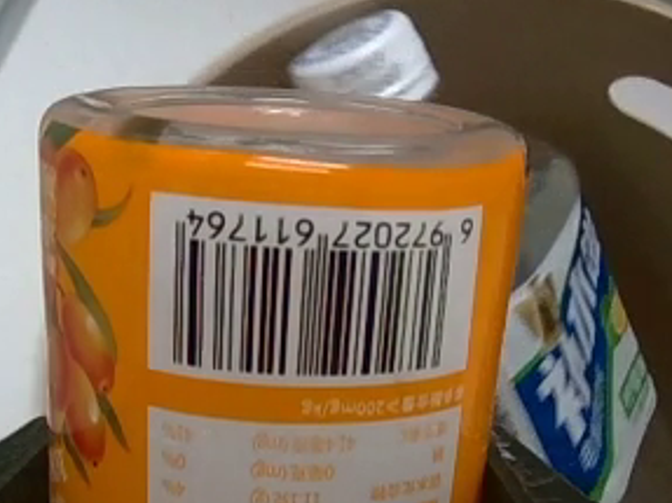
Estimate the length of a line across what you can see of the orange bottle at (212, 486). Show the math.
Physical size ≈ 5.5 cm
Edge pixels: (55, 486), (478, 486)
Size in the image = 478 − 55 = 423 px
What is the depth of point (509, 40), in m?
0.23
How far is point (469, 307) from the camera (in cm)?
10.6
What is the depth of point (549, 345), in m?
0.21
